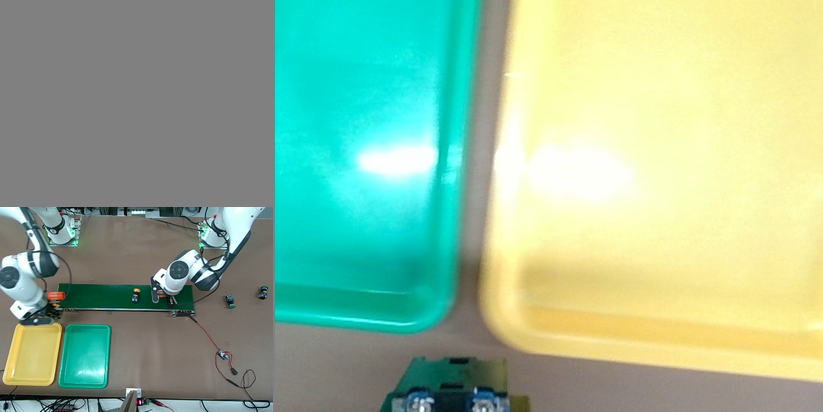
What distance is the spot at pixel column 746, row 43 from the camera at? (Unit: inches) Answer: 14.2 inches
What distance is the spot at pixel column 506, row 129 from the camera at? (Unit: inches) Answer: 12.4 inches
What distance is the spot at pixel column 697, row 17 from the camera at? (Unit: inches) Answer: 14.0 inches
What distance is the spot at pixel column 768, row 349 from the camera at? (Unit: inches) Answer: 13.5 inches
What distance is the spot at pixel column 583, row 146 from the camera at? (Unit: inches) Answer: 13.6 inches
